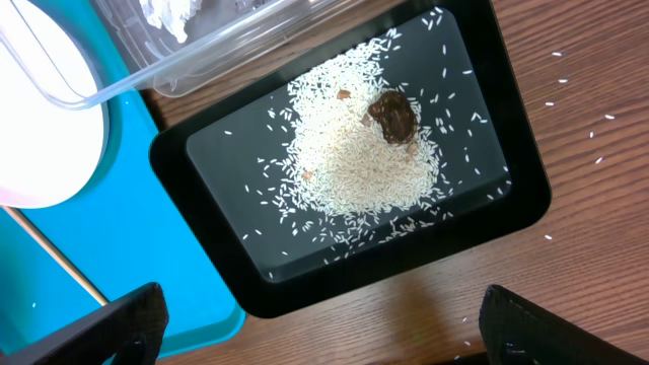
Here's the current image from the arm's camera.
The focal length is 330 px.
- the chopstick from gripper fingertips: 14.9in
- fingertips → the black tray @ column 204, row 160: 9.2in
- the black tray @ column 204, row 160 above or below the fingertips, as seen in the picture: above
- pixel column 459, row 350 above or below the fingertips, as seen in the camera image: below
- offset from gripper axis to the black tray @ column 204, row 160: 4.2in left, 1.4in down
